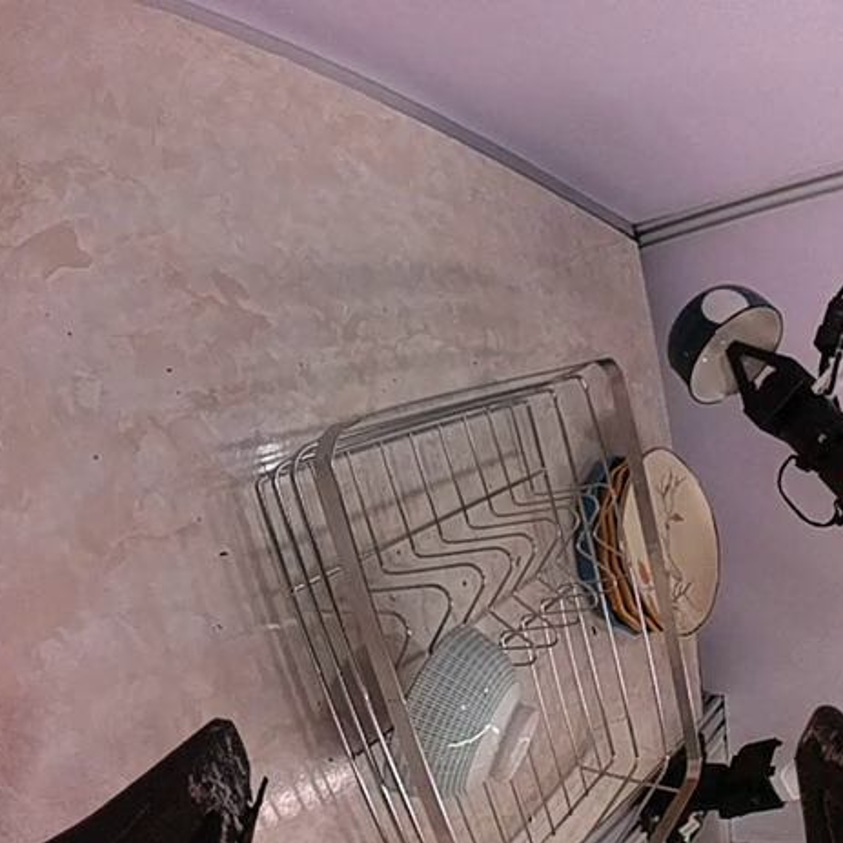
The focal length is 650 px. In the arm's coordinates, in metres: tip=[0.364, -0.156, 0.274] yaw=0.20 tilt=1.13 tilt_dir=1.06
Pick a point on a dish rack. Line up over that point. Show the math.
Dish rack: pixel (425, 519)
Going straight down, the gripper lands at: (67, 652)
Error right in the image ≈ 0.248 m
Error up in the image ≈ 0.103 m
Image right, in the arm's axes = (cos(yaw), sin(yaw)) = (cos(0.20), sin(0.20)) = (0.980, 0.199)
Image up, in the arm's axes = (-sin(yaw), cos(yaw)) = (-0.199, 0.980)
Move = error right × image right + error up × image up = 0.248 × (0.980, 0.199) + 0.103 × (-0.199, 0.980) = (0.223, 0.150) m
Goal = tip + move = (0.364, -0.156) + (0.223, 0.150) = (0.587, -0.006) m
Distance to move = √(0.223² + 0.150²) = 0.269 m
Lined up before the move (within 0.02 m)? 0.269 ≥ 0.02, so no
